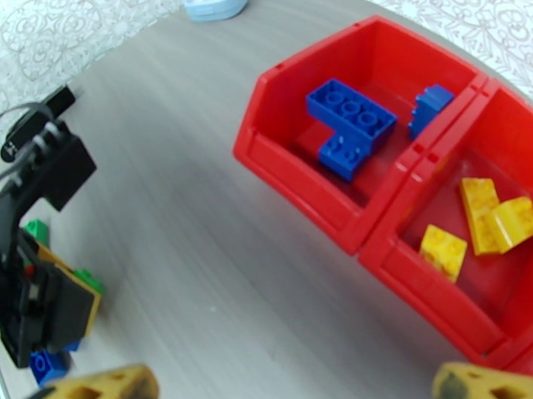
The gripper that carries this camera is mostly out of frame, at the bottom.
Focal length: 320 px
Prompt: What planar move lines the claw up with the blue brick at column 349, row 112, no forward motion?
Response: Right 0.035 m; up 0.060 m.

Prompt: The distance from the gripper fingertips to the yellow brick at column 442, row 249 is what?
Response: 0.148 m.

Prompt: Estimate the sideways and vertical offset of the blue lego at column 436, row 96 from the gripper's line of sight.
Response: Right 0.107 m; up 0.079 m.

